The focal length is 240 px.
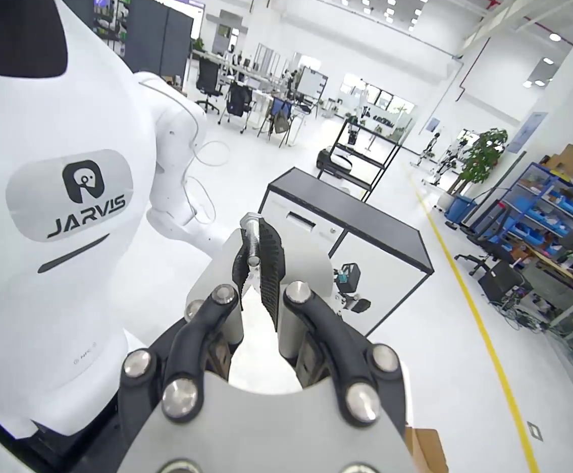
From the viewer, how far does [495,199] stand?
442.3cm

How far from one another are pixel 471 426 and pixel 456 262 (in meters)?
2.426

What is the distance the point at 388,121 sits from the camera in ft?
20.320

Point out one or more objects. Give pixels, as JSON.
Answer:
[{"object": "silver hex-head bolt", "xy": [249, 235]}]

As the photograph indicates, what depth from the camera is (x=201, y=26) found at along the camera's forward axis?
217.87 inches

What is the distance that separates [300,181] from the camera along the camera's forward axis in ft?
3.820

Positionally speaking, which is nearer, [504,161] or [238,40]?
[504,161]

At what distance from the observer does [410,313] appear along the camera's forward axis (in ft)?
7.150

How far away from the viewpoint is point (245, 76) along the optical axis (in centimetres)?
497.7

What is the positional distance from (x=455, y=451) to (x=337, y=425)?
2.014 metres

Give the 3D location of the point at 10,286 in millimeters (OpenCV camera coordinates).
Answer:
(-225, 41, 177)

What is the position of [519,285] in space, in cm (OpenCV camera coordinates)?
(265.2, 55.9, 272.2)

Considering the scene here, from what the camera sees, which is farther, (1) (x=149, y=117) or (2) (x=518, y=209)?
(2) (x=518, y=209)

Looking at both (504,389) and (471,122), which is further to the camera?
(471,122)

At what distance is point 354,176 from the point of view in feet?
12.056

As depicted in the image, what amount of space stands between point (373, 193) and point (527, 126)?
289.7 centimetres

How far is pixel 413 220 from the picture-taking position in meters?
4.149

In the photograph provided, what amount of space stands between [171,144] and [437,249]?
3945 mm
